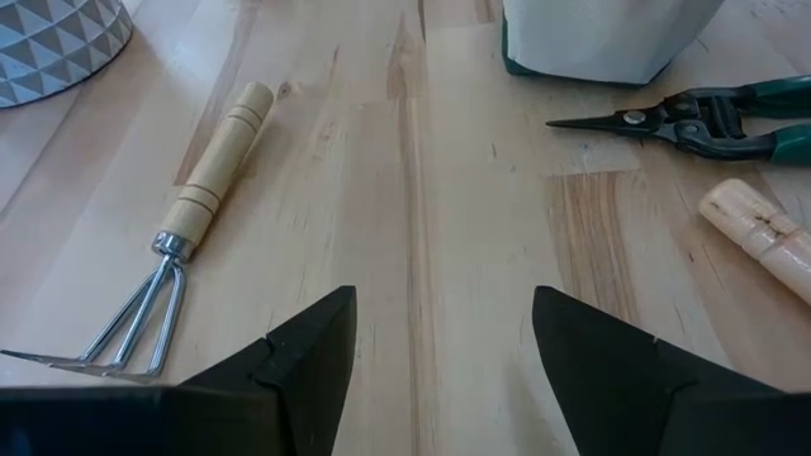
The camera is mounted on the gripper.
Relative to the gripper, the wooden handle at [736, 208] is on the right.
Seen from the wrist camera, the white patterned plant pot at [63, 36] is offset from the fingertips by 0.228 meters to the left.
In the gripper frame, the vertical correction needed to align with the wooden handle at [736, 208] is 0.014 meters up.
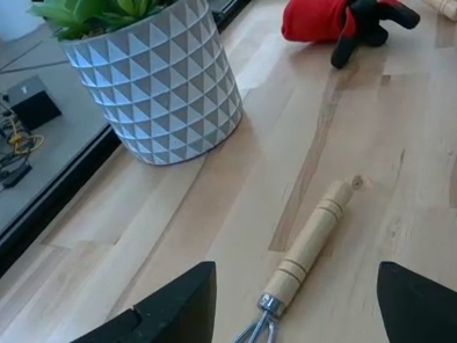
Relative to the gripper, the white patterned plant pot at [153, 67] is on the left.
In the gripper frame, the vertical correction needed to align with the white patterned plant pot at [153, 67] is 0.061 meters up.
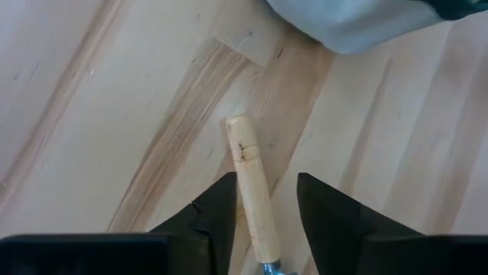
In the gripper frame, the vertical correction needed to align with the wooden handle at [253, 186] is 0.023 meters down.
